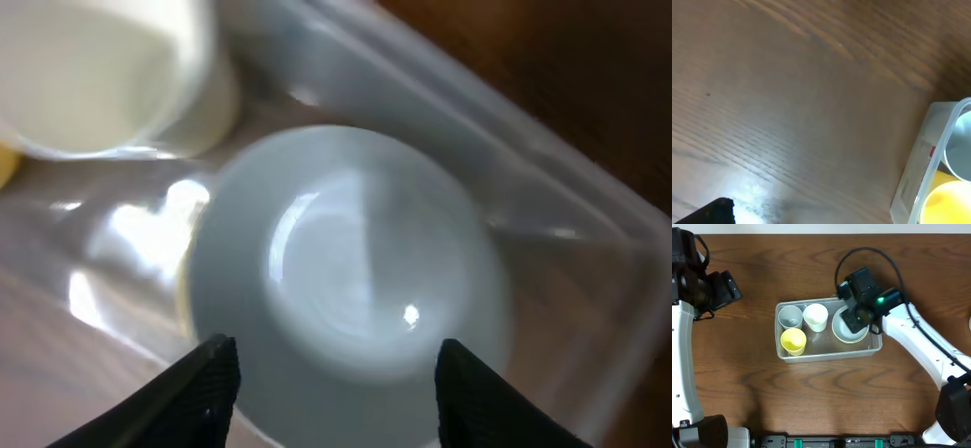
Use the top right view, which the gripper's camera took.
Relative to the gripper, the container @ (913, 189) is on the right.
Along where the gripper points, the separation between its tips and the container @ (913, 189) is 17.5 centimeters.
